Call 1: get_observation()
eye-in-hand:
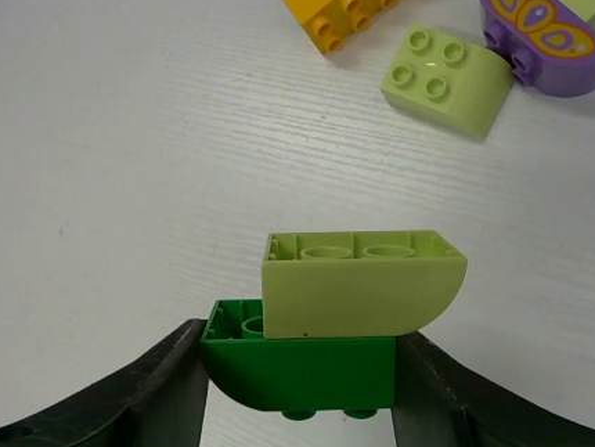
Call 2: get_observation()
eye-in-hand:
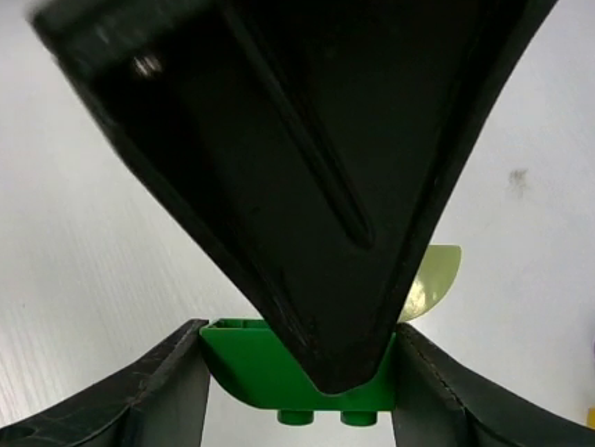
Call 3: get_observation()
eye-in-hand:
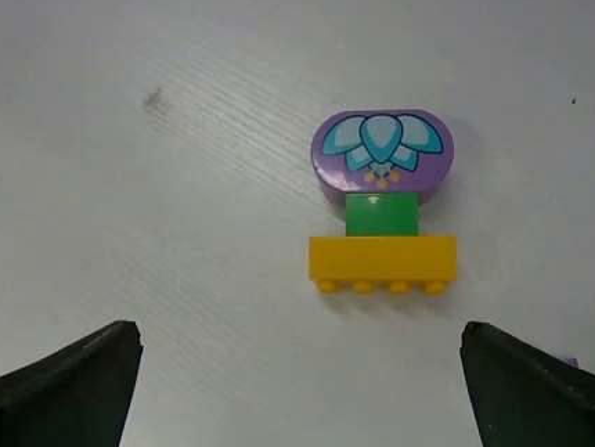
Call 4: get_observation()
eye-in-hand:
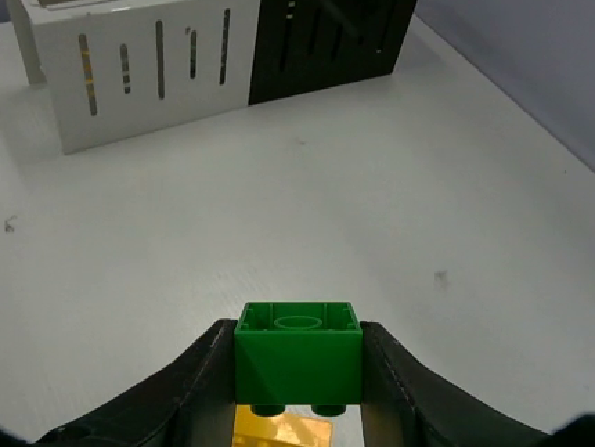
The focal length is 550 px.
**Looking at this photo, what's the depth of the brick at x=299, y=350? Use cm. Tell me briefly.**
Around 13.2 cm.

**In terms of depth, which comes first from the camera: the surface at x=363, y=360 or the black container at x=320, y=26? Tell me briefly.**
The surface at x=363, y=360 is the nearer one.

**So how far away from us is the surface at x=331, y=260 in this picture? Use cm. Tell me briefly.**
Approximately 45.9 cm.

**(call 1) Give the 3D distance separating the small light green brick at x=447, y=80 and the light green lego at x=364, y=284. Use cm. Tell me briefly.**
approx 13.6 cm

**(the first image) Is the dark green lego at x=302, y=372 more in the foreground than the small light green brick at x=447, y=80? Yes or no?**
Yes

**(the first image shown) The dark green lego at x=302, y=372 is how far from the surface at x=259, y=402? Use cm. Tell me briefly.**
It comes to 1.3 cm.

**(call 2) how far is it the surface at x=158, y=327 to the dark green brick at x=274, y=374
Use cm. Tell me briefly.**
About 19.2 cm apart.

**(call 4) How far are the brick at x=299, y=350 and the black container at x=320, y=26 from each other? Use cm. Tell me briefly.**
roughly 46.8 cm

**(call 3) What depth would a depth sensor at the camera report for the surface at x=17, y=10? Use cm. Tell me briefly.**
Approximately 31.7 cm.

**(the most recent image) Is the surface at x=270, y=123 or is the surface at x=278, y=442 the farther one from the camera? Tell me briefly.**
Probably the surface at x=270, y=123.

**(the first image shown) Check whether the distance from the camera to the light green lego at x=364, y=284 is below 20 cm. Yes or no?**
Yes

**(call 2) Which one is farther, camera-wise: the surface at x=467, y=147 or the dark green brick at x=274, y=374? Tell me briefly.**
My answer is the dark green brick at x=274, y=374.

